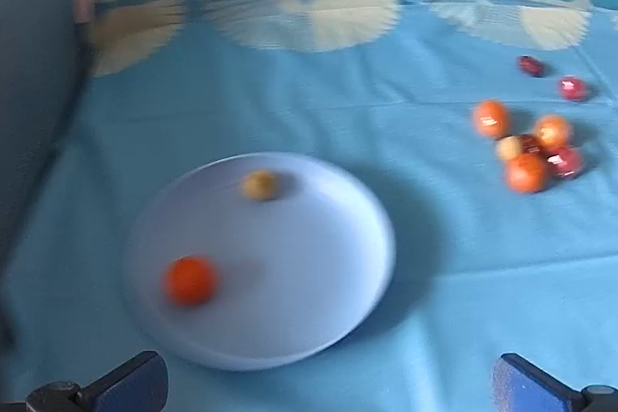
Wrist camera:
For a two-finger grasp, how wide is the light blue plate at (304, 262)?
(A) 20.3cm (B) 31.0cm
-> A
